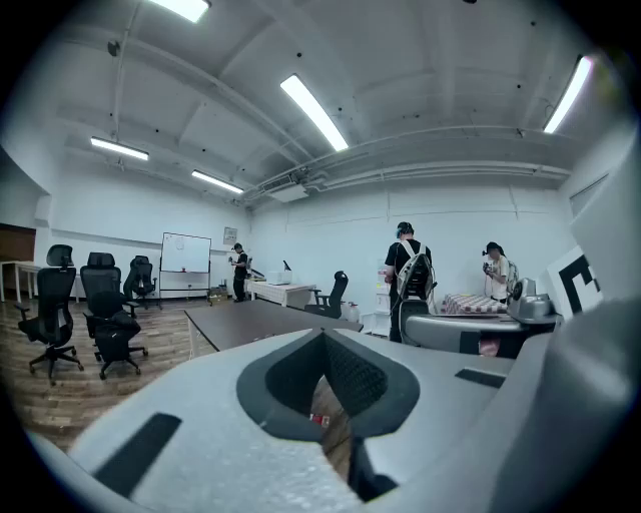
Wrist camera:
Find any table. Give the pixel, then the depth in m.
(249, 319), 1.03 metres
